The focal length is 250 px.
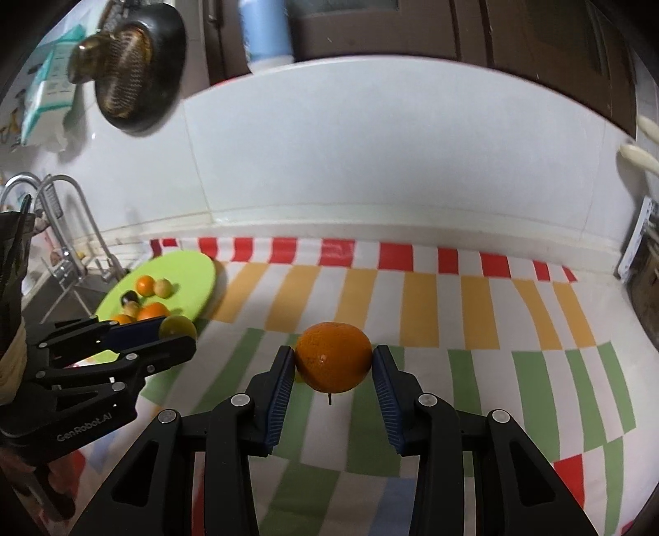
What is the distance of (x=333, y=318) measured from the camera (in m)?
0.25

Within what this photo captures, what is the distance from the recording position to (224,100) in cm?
23.3

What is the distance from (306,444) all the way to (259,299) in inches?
6.60

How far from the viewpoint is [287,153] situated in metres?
0.28

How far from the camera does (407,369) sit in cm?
19.5

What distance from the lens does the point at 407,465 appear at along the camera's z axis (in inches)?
5.29

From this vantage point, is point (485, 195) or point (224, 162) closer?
point (485, 195)

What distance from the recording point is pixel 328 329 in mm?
120

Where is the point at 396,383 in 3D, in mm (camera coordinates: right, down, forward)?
(23, 37, 87)

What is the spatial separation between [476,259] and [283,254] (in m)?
0.25

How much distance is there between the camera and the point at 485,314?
0.744 feet

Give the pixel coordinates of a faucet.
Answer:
(88, 214)

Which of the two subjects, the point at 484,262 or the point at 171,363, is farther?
the point at 484,262

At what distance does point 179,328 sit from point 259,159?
23.6 cm

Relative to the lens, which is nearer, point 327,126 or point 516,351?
point 516,351

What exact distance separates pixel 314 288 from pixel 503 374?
0.698ft

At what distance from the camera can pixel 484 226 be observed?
274 mm

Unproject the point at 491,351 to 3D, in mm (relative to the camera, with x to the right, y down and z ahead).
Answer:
(145, 62, 194)

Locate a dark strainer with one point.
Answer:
[127, 74]
